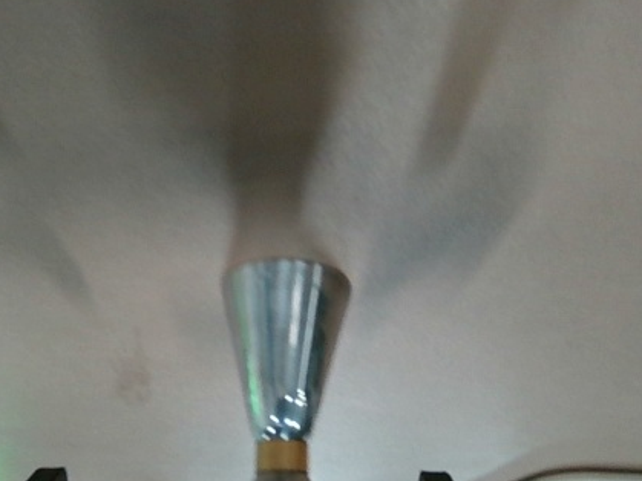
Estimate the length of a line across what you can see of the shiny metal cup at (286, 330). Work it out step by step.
Real size ≈ 5.0 cm
Opposite edges: (286, 259), (286, 438)
Size in pixels = 438 − 259 = 179 px
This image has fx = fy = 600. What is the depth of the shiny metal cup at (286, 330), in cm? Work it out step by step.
Depth = focal length × real size ÷ size in pixels = 600 × 5.0 ÷ 179 = 16.8 cm
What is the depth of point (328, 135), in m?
0.12
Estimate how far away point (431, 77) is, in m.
0.11
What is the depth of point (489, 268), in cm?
16.9
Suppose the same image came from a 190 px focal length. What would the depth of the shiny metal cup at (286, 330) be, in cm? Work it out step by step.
Depth = focal length × real size ÷ size in pixels = 190 × 5.0 ÷ 179 = 5.3 cm
